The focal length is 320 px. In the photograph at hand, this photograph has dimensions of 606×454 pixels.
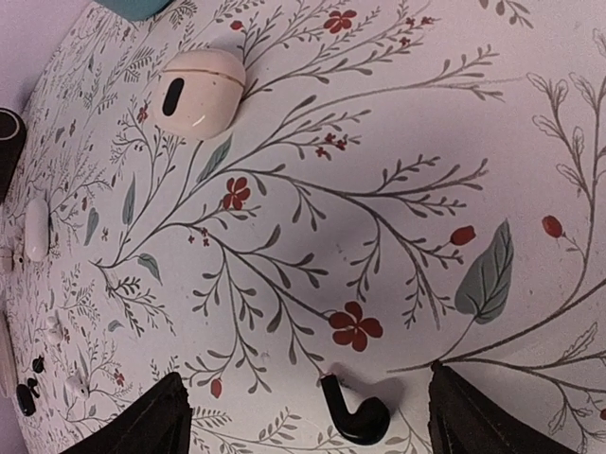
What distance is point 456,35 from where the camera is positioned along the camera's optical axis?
98 mm

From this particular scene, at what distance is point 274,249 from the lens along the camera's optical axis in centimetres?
12.8

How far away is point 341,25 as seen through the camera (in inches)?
4.76

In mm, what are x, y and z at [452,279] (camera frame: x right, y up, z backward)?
(48, -18, -96)

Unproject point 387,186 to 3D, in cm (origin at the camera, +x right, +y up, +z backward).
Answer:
(2.9, 1.3, -10.8)

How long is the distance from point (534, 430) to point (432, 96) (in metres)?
0.106

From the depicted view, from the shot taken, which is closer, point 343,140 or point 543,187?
point 543,187

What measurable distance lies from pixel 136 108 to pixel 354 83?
15.4 centimetres

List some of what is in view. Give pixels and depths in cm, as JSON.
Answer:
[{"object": "floral tablecloth", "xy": [398, 189], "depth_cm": 10.7}, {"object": "closed white case", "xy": [200, 92], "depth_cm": 12.6}]

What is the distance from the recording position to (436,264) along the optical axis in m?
0.099

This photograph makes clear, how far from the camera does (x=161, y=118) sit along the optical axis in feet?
0.452

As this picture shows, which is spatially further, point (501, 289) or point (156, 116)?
point (156, 116)

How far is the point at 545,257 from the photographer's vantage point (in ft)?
0.267

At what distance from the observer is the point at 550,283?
80 millimetres

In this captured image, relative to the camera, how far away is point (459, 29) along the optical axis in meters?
0.097

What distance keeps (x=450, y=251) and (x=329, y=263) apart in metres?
0.043

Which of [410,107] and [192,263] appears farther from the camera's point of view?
[192,263]

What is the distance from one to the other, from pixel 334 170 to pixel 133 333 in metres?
0.157
